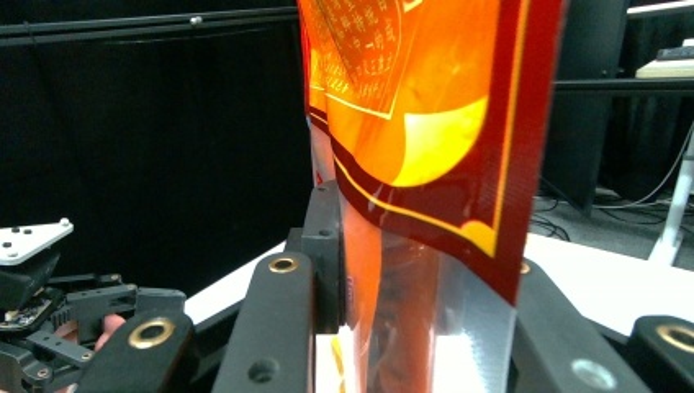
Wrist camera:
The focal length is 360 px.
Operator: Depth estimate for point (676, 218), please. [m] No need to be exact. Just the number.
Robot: 1.3
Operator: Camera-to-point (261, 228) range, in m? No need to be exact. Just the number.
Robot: 1.3
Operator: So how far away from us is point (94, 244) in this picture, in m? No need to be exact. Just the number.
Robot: 1.0
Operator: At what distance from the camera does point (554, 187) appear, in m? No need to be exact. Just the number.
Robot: 1.7
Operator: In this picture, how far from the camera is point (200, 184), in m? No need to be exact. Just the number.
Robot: 1.1
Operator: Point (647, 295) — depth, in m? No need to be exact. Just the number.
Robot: 0.4
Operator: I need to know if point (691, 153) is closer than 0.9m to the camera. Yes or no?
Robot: no
